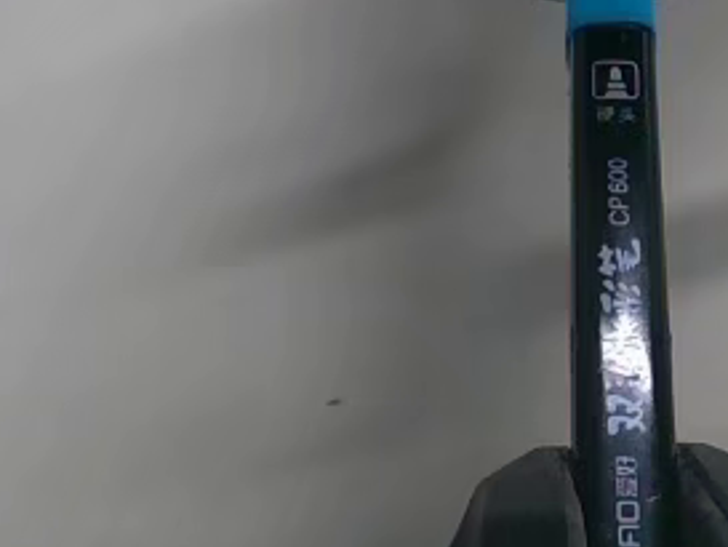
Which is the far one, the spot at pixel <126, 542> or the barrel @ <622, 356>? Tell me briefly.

Looks like the spot at pixel <126, 542>.

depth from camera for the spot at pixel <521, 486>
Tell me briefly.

8.3 cm from the camera.

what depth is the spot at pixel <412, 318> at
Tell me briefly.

Depth: 18.4 cm.

